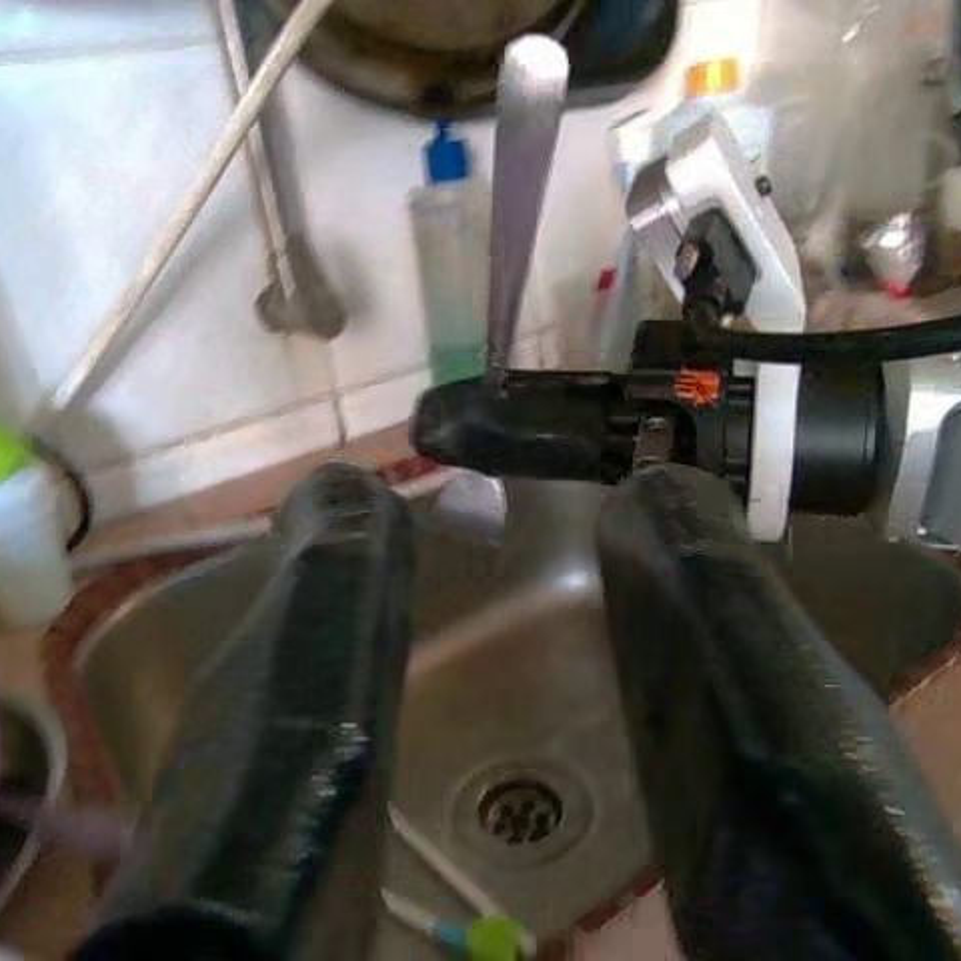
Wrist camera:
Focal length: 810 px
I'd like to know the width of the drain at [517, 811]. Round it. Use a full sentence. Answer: Side to side, the width of the drain at [517, 811] is about 8 cm.
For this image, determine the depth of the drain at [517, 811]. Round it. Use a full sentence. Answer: From the lens, the drain at [517, 811] is about 49 cm away.
